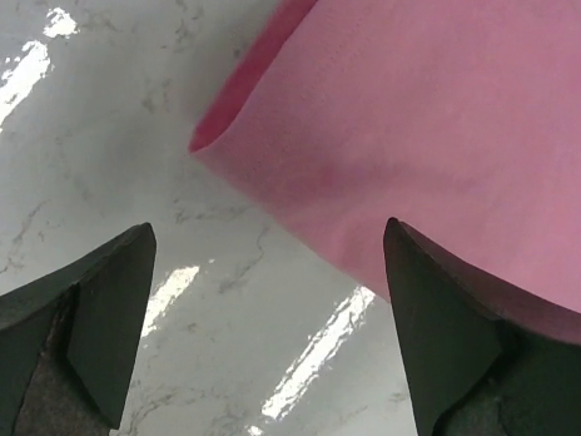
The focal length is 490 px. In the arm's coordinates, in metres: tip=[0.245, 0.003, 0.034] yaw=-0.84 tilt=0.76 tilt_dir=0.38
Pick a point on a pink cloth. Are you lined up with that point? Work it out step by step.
Pink cloth: at (453, 74)
Going straight down, the gripper lands at: (244, 217)
Offset right in the image ≈ 0.082 m
Offset up in the image ≈ 0.050 m
Image right, in the arm's axes = (cos(yaw), sin(yaw)) = (cos(-0.84), sin(-0.84)) = (0.667, -0.745)
Image up, in the arm's axes = (-sin(yaw), cos(yaw)) = (0.745, 0.667)
Move = offset right × image right + offset up × image up = 0.082 × (0.667, -0.745) + 0.050 × (0.745, 0.667) = (0.092, -0.028) m
New position = tip + move = (0.245, 0.003) + (0.092, -0.028) = (0.337, -0.025) m
Length of the move = √(0.092² + (-0.028)²) = 0.096 m
Lined up (within 0.02 m)? 0.096 ≥ 0.02, so no
